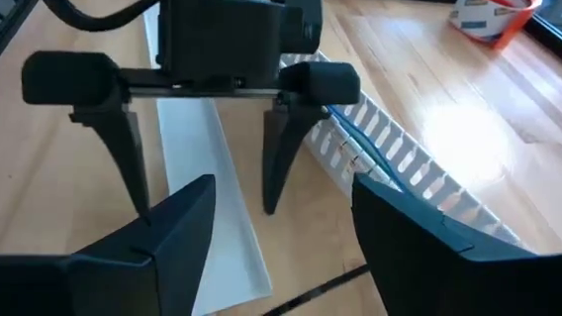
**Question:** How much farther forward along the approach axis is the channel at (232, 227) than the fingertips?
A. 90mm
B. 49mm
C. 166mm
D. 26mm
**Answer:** A.

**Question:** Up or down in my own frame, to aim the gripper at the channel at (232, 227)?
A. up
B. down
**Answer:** B.

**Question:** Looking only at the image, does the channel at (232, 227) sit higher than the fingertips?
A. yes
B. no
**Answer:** B.

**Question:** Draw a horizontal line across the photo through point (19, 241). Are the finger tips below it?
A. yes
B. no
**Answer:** B.

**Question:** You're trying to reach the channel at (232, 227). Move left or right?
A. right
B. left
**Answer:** B.

